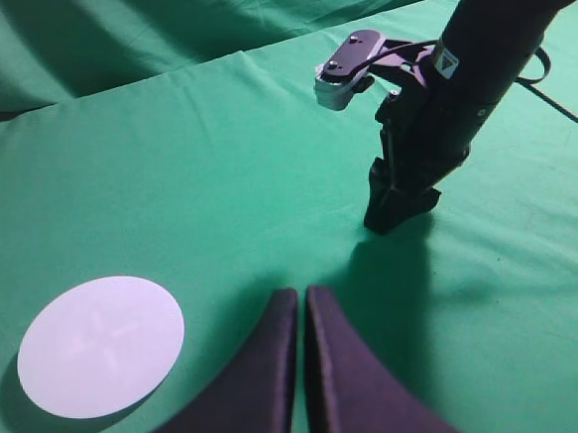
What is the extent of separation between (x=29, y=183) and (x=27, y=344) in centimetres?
22.4

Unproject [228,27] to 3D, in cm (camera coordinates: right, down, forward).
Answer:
(-8.7, -27.3, 69.7)

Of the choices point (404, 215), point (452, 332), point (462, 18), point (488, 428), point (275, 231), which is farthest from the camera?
point (275, 231)

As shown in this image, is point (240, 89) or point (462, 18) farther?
point (240, 89)

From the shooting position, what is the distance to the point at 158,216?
18.69 inches

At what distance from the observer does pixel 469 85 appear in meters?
0.281

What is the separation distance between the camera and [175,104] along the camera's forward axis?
2.016 feet

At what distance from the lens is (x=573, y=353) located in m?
0.333

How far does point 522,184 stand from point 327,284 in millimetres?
207

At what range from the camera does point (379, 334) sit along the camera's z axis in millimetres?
359

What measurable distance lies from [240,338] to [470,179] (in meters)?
0.257

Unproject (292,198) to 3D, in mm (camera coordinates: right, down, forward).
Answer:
(4, -17, 470)

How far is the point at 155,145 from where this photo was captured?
558mm

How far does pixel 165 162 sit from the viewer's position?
0.532 metres

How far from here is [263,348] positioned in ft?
0.289

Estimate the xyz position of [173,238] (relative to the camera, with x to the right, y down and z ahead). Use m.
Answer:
(-0.107, 0.020, 0.451)

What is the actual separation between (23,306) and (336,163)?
31.0 cm

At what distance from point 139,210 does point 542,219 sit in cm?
36.9

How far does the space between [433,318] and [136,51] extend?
1.750 feet

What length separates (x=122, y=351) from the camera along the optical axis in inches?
14.50

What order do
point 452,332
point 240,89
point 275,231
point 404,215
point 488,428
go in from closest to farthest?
point 488,428
point 452,332
point 404,215
point 275,231
point 240,89

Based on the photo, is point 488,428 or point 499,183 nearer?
point 488,428

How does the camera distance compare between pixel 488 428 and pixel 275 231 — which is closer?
pixel 488 428
